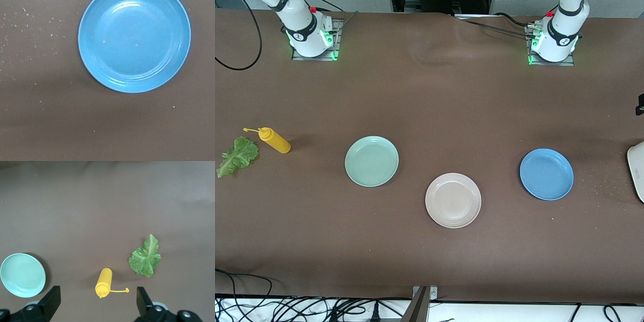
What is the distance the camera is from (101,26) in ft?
1.824

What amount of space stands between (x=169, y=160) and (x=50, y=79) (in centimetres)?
29.0

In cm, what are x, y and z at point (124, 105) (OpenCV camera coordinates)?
(3.2, 4.9, 60.3)

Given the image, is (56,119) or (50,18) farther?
(56,119)

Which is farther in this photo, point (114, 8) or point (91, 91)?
point (91, 91)

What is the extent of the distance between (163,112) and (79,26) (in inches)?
9.16

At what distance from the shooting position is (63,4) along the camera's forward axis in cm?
54.8

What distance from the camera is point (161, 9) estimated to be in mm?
555

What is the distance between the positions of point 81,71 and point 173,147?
24.0 centimetres

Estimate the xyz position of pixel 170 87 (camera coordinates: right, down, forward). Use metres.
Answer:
(0.118, 0.014, 0.604)

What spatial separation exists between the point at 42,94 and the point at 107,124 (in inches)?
5.41

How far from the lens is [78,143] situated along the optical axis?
0.612 m

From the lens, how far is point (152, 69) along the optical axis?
1.909 feet

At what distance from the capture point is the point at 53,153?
2.005 ft

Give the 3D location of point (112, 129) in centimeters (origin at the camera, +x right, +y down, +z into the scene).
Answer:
(0.9, 9.5, 61.1)

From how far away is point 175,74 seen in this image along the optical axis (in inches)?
22.39

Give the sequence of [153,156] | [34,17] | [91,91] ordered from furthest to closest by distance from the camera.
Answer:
[153,156], [91,91], [34,17]

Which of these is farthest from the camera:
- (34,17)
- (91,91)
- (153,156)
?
(153,156)

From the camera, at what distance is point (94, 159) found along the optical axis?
623 millimetres

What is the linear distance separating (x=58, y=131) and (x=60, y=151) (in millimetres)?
42

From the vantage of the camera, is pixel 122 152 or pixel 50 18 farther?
pixel 122 152

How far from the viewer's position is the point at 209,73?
60.4 centimetres

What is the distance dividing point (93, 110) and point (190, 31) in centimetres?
22.8
